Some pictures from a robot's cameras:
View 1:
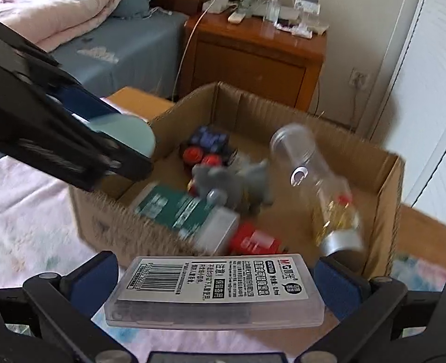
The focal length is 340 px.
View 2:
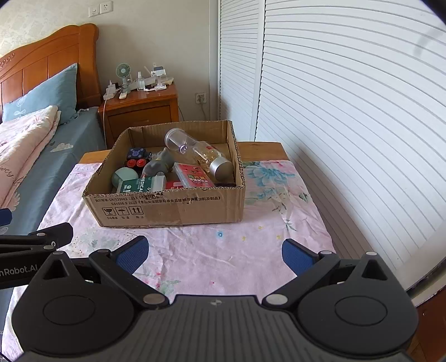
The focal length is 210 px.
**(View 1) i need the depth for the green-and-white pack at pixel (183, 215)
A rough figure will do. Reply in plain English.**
Approximately 276 millimeters.

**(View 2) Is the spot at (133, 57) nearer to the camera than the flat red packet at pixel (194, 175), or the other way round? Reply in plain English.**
The flat red packet at pixel (194, 175) is nearer the lens.

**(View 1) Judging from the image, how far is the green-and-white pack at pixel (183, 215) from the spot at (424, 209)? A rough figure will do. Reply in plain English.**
My estimate is 651 millimeters.

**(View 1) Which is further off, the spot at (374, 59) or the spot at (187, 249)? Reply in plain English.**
The spot at (374, 59) sits farther back.

